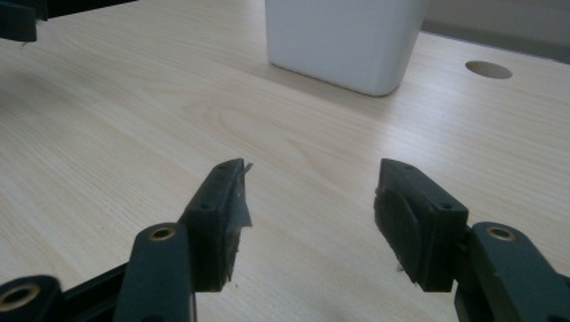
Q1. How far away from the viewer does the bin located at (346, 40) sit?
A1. 25.4cm

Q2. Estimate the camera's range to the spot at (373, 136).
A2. 23.1cm

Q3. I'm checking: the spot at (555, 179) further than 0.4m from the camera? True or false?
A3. False

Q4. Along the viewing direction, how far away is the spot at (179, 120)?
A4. 24.2cm

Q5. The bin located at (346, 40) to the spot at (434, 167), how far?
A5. 13.1cm

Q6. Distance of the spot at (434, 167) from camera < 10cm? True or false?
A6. False

